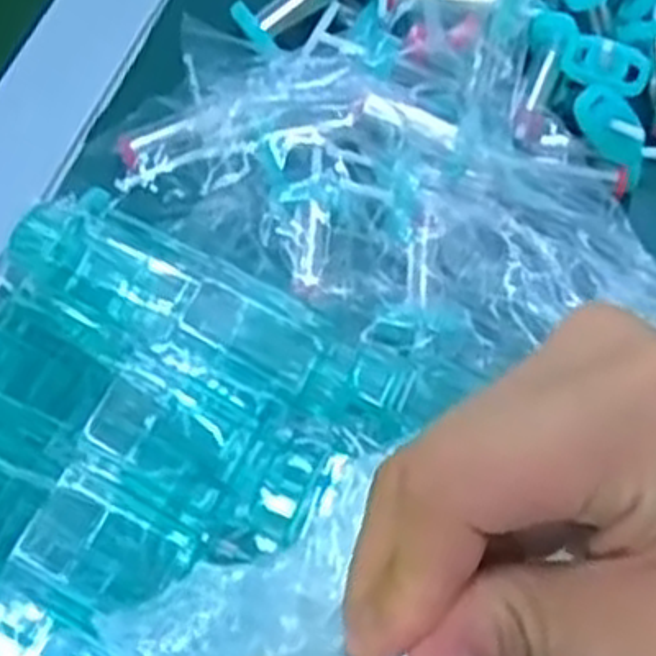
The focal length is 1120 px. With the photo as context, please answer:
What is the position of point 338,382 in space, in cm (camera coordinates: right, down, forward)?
(0.3, 1.8, 36.2)

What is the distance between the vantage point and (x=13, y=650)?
0.313 m

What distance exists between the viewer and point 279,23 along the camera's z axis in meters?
0.444

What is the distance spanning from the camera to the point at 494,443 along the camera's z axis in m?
0.212

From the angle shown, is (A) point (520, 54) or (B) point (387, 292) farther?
(A) point (520, 54)

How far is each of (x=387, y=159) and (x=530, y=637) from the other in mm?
200

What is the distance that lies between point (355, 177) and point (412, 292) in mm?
45

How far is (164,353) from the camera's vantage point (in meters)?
0.362

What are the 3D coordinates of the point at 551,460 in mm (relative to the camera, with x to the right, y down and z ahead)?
(41, 24, 207)

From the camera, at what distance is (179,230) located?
369mm

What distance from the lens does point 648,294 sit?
0.379 m

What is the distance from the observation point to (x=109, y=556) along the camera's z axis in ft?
1.100

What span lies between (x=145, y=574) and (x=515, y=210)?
172mm

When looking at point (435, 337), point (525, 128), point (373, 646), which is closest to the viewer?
point (373, 646)

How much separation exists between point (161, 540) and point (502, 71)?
0.209 meters

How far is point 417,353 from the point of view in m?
0.360

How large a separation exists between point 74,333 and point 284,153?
9.0 centimetres

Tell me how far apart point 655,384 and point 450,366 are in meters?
0.155

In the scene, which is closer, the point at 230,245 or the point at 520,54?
the point at 230,245

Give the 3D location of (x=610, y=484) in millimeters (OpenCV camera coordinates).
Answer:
(52, 29, 205)

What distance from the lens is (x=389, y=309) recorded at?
14.36 inches

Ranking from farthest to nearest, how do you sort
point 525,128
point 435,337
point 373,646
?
point 525,128, point 435,337, point 373,646
